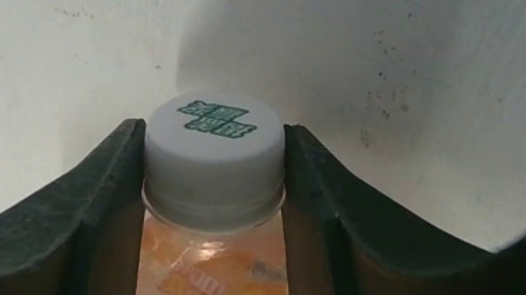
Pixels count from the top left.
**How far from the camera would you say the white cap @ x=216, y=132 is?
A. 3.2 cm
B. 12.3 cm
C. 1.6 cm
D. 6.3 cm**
B.

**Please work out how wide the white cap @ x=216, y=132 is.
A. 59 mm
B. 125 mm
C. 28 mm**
C.

